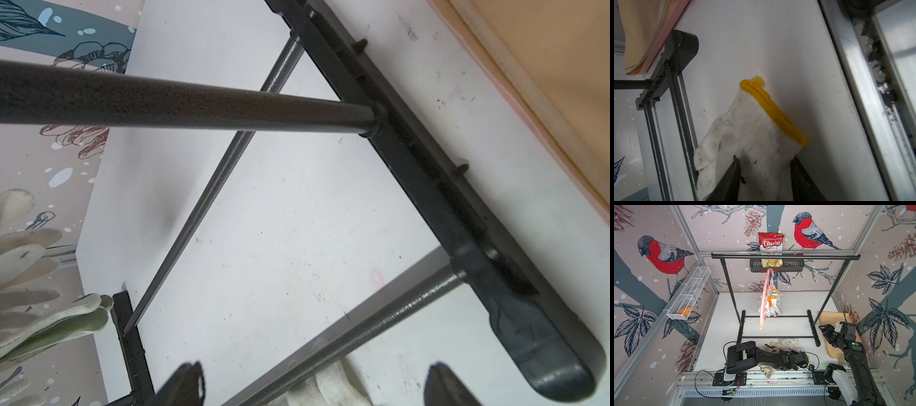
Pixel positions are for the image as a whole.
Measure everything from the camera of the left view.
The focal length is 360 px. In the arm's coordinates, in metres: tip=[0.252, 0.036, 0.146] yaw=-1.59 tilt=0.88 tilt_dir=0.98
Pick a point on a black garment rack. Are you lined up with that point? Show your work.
Black garment rack: pixel (432, 187)
Where the gripper would land if it went straight down: (476, 281)
Error right in the picture ≈ -0.024 m
Error up in the picture ≈ 0.043 m
Picture right, in the arm's axes = (cos(yaw), sin(yaw)) = (cos(-1.59), sin(-1.59)) = (-0.019, -1.000)
Picture up, in the arm's axes = (-sin(yaw), cos(yaw)) = (1.000, -0.019)
Move = error right * picture right + error up * picture up = -0.024 * (-0.019, -1.000) + 0.043 * (1.000, -0.019) = (0.043, 0.023) m
Target = tip + move = (0.252, 0.036) + (0.043, 0.023) = (0.295, 0.059) m
Distance to move = sqrt(0.043^2 + 0.023^2) = 0.049 m
Lined up (within 0.02 m)? 0.049 >= 0.02, so no
